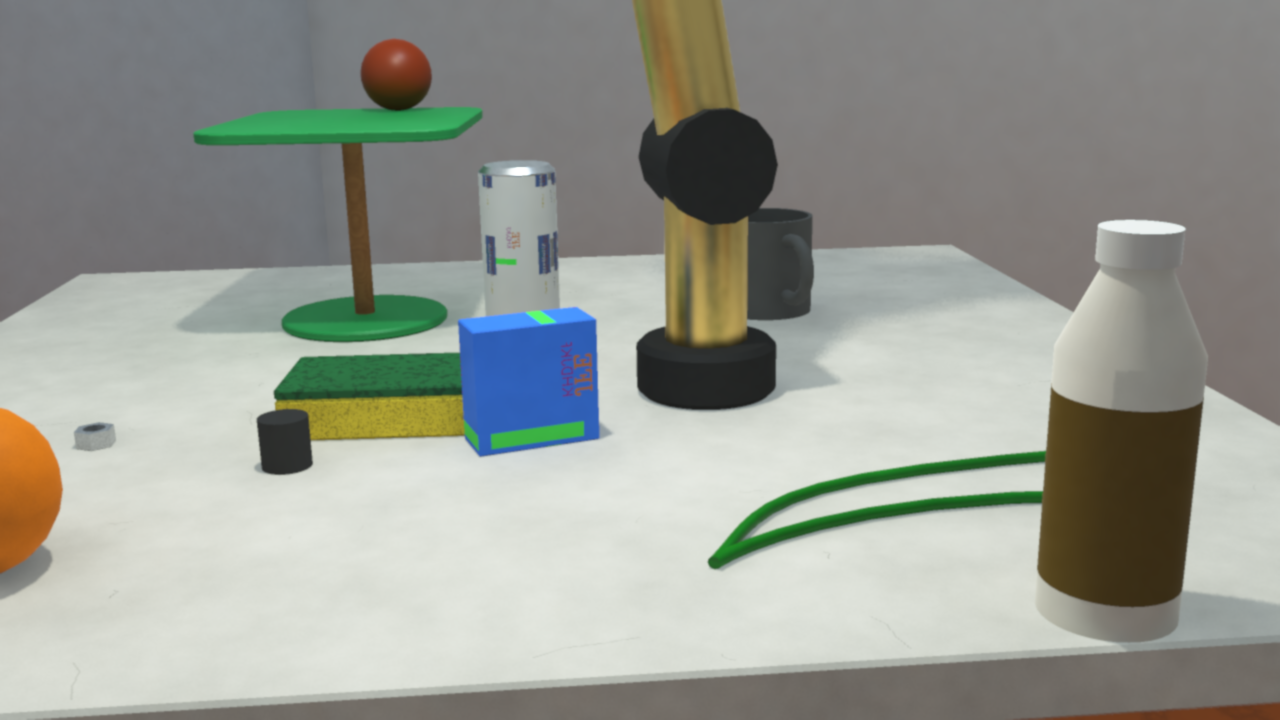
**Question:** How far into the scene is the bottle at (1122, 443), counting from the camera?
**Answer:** 456 millimeters

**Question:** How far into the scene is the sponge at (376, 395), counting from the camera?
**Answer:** 709 millimeters

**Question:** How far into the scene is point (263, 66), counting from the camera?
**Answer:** 4214 millimeters

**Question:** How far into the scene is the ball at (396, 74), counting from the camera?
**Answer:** 979 millimeters

